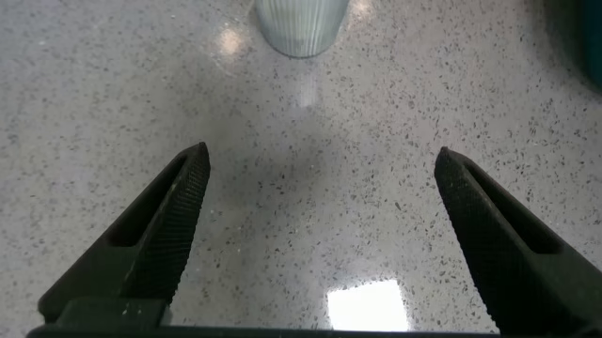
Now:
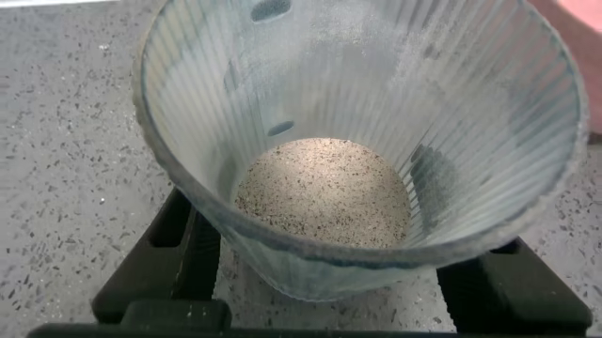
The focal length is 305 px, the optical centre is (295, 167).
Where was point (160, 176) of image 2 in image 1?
[203, 0]
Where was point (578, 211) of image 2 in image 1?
[452, 9]
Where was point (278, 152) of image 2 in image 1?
out of view
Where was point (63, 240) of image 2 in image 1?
[158, 38]
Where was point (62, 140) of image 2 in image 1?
out of view
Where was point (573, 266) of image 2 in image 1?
[438, 39]
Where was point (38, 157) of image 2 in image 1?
out of view
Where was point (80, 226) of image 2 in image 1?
[165, 31]
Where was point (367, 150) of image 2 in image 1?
out of view
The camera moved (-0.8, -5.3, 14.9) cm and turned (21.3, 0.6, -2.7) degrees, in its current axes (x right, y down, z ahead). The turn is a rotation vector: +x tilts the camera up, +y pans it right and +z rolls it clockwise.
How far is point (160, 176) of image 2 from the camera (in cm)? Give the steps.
Same point in image 1: (203, 0)
Lens distortion: small
Corrected for the turn = (203, 0) rotated by (-21.3, -0.6, 2.7) degrees = (215, 124)
Parallax in x = 215 - 160 = 55 px
Pixels from centre = 215 - 295 = -80 px
Depth = (focal length * move right - pixels from centre * move ahead) / parallax = (305 * (-0.8) - (-80) * 14.9) / 55 = (-244 - (-1192)) / 55 = 948 / 55 = 17.2 cm
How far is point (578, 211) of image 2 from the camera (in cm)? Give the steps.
Same point in image 1: (452, 9)
Lens distortion: small
Corrected for the turn = (452, 9) rotated by (-21.3, -0.6, 2.7) degrees = (436, 141)
Parallax in x = 436 - 578 = -142 px
Pixels from centre = 436 - 295 = 141 px
Depth = (focal length * move right - pixels from centre * move ahead) / parallax = (305 * (-0.8) - 141 * 14.9) / (-142) = (-244 - 2100.9) / (-142) = -2344.9 / (-142) = 16.5 cm
